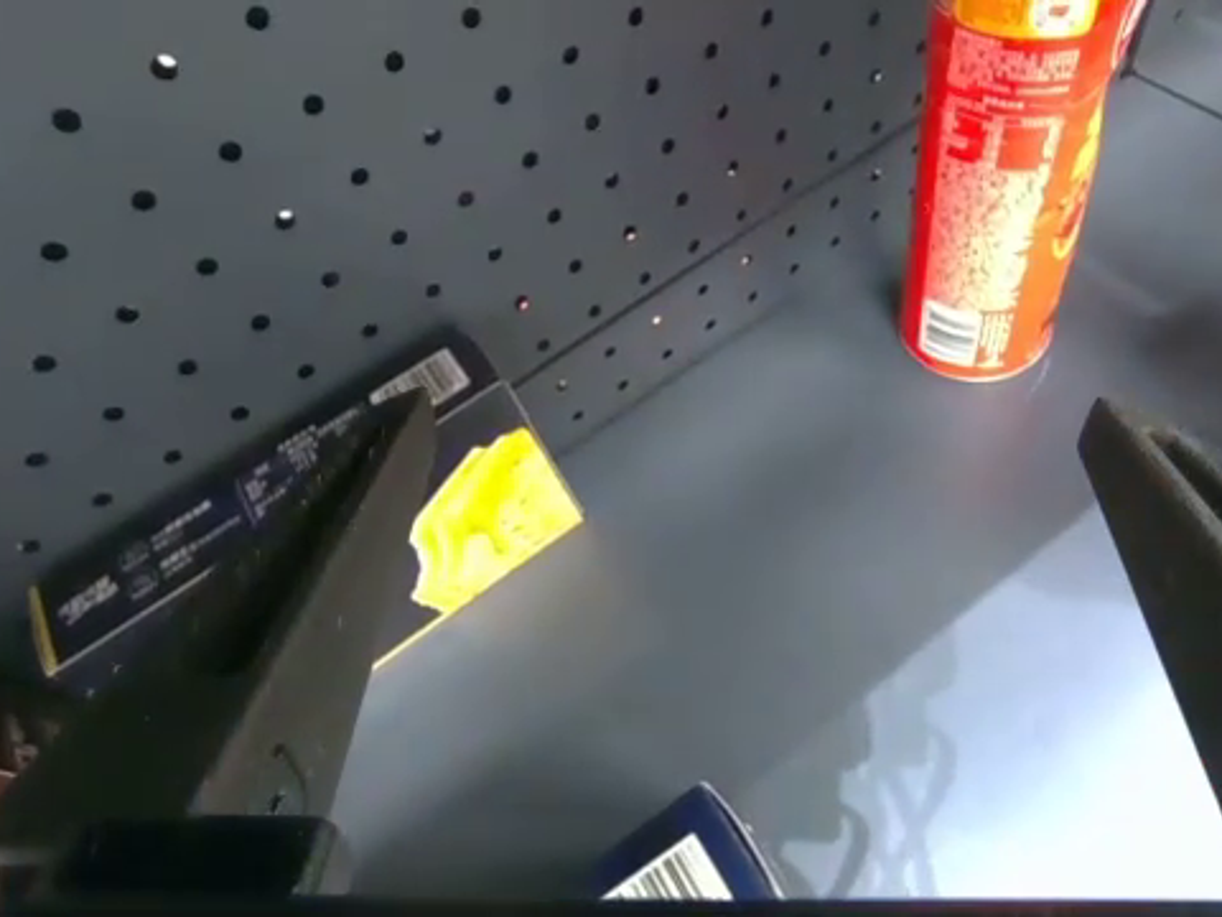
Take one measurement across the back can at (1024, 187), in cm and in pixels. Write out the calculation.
Actual span ≈ 5.7 cm
Opposite edges: (916, 176), (1088, 194)
Apparent span = √((1088 - 916)² + (194 - 176)²) = 173 px
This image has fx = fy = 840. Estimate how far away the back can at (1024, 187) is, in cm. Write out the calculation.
Distance = focal length × actual span / apparent span = 840 × 5.7 / 173 = 27.7 cm
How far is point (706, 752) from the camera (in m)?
0.303
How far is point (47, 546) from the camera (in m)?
0.259
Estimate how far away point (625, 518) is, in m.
0.358
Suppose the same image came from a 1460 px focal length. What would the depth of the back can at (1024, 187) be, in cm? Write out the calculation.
Distance = focal length × actual span / apparent span = 1460 × 5.7 / 173 = 48.1 cm
